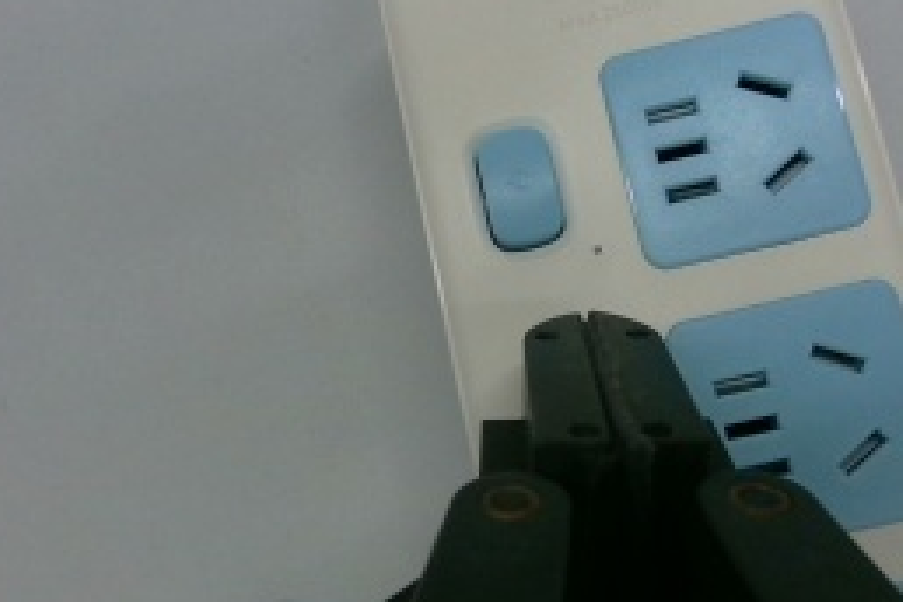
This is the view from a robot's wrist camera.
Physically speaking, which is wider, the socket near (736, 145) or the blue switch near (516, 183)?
the socket
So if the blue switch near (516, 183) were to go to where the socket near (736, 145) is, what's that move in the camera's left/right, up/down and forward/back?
right by 0.033 m, up by 0.006 m, back by 0.001 m
